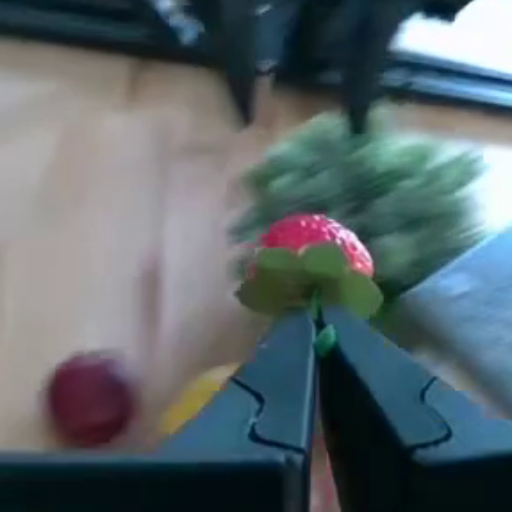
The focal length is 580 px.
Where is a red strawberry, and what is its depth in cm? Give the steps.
Pixel: (304, 229)
Endpoints: (272, 225), (369, 252)
Apparent size = sqrt((369 - 272)**2 + (252 - 225)**2) = 101 px
Physical size ~ 2.1 cm
Distance = focal length * physical size / apparent size = 580 * 2.1 / 101 = 12.1 cm
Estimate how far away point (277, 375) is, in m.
0.074
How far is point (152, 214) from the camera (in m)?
0.411
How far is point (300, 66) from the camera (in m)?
0.559
